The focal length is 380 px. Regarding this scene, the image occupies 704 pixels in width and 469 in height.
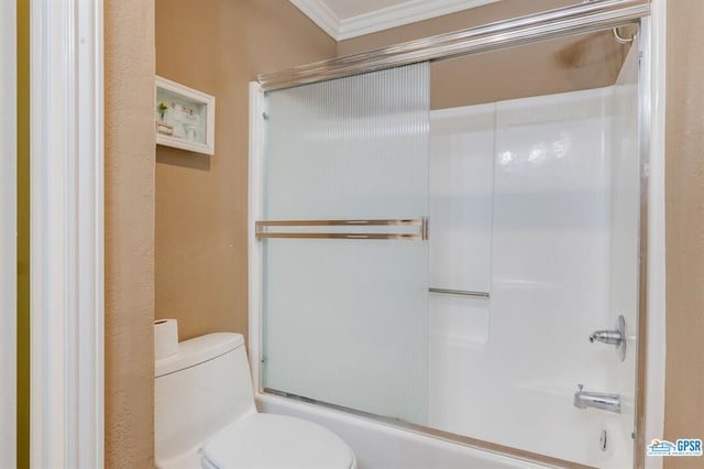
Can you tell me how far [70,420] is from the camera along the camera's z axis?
595 millimetres

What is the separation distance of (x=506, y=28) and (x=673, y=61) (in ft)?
1.57

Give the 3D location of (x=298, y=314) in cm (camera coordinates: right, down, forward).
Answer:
(-24, 36, 172)

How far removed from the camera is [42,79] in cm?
60

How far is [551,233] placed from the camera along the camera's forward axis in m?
1.98

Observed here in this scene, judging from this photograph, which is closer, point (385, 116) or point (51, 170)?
point (51, 170)

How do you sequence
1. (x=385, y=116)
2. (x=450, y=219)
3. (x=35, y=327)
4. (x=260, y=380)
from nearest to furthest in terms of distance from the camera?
(x=35, y=327) → (x=385, y=116) → (x=260, y=380) → (x=450, y=219)

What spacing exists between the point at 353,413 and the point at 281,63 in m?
1.70

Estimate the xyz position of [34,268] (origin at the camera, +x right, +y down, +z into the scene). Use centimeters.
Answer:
(-50, 5, 60)

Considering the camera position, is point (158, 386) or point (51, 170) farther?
point (158, 386)

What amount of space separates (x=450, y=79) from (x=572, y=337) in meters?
1.52

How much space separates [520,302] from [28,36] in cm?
213

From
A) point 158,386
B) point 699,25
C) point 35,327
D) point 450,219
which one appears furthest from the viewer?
point 450,219

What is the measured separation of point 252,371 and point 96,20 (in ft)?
4.92

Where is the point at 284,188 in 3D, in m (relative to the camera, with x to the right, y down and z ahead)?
(-0.31, -0.21, 1.74)

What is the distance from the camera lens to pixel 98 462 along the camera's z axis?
0.62m

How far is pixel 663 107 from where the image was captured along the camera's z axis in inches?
42.6

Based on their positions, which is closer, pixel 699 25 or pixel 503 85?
pixel 699 25

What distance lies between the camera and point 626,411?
1.34 metres

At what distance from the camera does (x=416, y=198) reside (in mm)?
1430

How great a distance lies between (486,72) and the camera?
2.10m

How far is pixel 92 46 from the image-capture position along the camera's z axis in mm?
610

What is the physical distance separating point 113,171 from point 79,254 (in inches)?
6.0
